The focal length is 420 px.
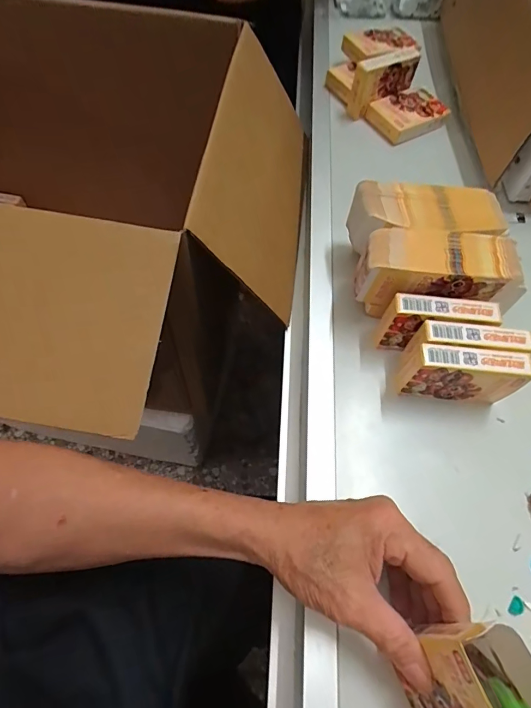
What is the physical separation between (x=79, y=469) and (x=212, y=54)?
1.306 ft

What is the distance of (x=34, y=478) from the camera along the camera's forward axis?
286mm

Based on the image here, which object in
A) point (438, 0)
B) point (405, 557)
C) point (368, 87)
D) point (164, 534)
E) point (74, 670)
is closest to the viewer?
point (405, 557)

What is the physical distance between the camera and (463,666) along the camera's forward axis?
0.229 metres

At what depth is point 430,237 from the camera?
374 millimetres

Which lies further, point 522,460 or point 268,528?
point 522,460

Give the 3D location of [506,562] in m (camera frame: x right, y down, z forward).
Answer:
(0.190, 0.164, 0.334)

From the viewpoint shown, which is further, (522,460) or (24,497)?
(522,460)

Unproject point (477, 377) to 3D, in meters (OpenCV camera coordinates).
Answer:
(0.176, 0.020, 0.351)

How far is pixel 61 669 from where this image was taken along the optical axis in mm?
344

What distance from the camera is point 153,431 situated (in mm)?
774

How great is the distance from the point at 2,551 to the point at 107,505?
70 mm

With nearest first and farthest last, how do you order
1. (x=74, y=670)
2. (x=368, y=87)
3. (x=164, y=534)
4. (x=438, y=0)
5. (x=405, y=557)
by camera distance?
(x=405, y=557) < (x=164, y=534) < (x=74, y=670) < (x=368, y=87) < (x=438, y=0)

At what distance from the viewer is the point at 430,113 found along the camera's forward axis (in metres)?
0.577

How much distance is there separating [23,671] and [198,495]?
21.3 centimetres

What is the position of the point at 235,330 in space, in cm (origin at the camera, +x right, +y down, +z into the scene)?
(-8.4, -6.6, 120.3)

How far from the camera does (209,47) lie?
399 millimetres

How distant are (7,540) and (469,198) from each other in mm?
460

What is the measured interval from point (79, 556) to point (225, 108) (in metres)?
0.418

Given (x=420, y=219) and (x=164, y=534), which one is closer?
(x=164, y=534)

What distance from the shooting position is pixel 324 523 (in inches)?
11.02

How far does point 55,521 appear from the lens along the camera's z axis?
28.0 cm

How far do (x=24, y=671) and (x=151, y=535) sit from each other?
17.5 cm
